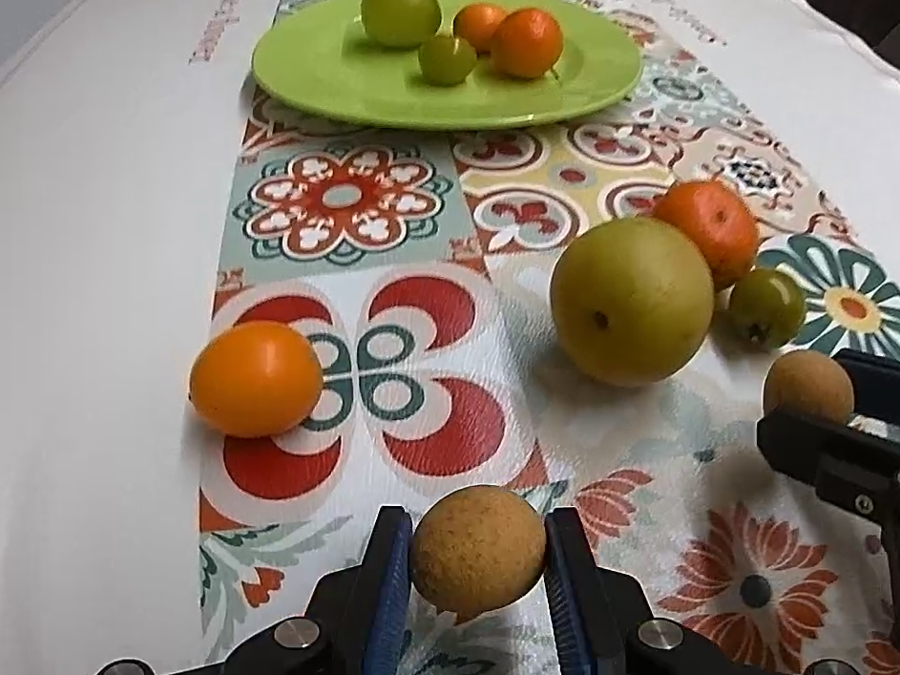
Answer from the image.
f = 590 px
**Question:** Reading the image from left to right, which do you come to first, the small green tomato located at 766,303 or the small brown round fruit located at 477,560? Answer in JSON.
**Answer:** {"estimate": "the small brown round fruit"}

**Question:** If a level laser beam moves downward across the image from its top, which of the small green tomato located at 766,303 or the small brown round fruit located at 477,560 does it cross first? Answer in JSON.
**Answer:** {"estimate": "the small green tomato"}

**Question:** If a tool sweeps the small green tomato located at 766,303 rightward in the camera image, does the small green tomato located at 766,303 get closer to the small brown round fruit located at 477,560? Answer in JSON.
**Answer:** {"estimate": "no"}

